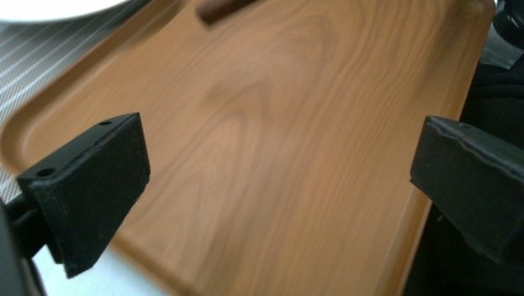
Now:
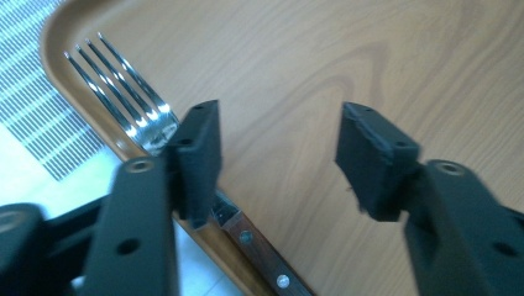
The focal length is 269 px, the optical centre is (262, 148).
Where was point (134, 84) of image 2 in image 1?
hidden
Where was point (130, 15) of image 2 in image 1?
[66, 110]
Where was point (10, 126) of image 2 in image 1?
out of view
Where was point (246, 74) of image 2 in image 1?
[160, 129]
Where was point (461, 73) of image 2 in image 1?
[333, 83]
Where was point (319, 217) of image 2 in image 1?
[238, 223]
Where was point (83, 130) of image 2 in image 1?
hidden
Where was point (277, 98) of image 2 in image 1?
[187, 139]
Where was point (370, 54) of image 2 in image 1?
[255, 90]
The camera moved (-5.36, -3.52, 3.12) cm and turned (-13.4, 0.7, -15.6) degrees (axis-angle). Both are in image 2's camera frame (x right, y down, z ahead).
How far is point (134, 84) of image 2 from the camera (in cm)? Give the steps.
In image 1: hidden, so can't triangulate
Estimated depth ≈ 13.7 cm
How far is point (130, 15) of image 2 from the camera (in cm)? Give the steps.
In image 1: (66, 110)
Lens distortion: small
Corrected for the turn = (66, 110) rotated by (13.4, -0.7, 15.6) degrees = (71, -16)
Parallax in x = 71 - 130 = -59 px
Pixels from centre = 71 - 262 = -191 px
Depth = (focal length · move right - pixels from centre · move ahead) / parallax = (269 · (-5.36) - (-191) · 3.12) / (-59) = (-1441.84 - (-595.92)) / (-59) = -845.92 / (-59) = 14.3 cm
